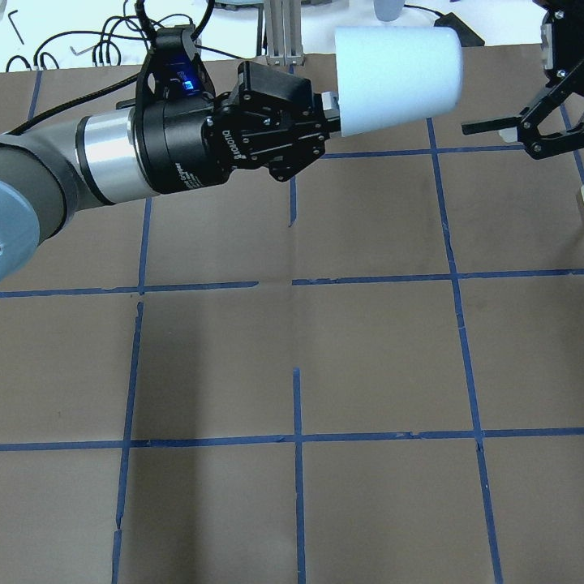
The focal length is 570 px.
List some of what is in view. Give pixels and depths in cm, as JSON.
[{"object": "blue cup on desk", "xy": [384, 10], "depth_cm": 118.7}, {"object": "aluminium frame post", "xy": [283, 39], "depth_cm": 100.7}]
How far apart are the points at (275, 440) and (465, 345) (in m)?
0.308
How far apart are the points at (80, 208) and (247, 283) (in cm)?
43.0
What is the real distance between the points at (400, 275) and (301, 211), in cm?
19.6
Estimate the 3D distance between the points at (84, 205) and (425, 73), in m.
0.291
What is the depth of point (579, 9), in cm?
37.3
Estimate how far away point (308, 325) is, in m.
0.854
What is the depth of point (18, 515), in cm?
76.4
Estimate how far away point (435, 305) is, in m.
0.859
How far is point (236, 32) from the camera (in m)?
1.224
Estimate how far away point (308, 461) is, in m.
0.770
